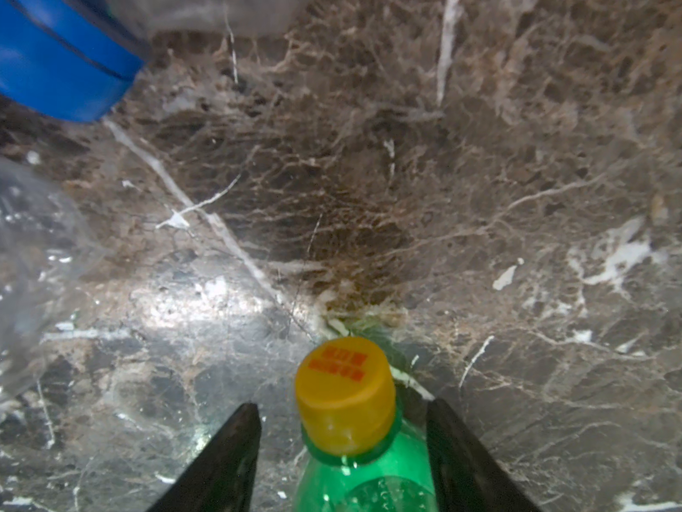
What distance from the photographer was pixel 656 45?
0.09m

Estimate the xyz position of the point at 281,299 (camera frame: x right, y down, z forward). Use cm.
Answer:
(-2.3, 1.6, 11.2)

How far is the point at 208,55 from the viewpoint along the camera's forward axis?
8.5 centimetres

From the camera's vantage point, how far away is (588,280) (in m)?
0.12

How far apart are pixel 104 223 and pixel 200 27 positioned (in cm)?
6.8

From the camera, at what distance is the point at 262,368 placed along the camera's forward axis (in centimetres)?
12.3

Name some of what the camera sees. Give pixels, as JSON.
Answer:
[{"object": "green bottle", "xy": [359, 483]}]

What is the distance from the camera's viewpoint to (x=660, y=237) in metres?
0.11

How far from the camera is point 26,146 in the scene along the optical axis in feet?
0.30

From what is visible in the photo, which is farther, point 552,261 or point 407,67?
point 552,261

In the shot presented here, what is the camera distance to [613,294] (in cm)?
11.8

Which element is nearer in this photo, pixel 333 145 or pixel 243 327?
pixel 333 145

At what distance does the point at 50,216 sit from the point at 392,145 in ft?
0.39

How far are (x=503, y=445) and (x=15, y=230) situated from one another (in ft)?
0.73

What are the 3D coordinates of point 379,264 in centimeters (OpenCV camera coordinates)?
(1.5, 0.3, 10.9)

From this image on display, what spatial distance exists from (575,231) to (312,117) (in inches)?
4.14

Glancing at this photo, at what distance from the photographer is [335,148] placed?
95mm
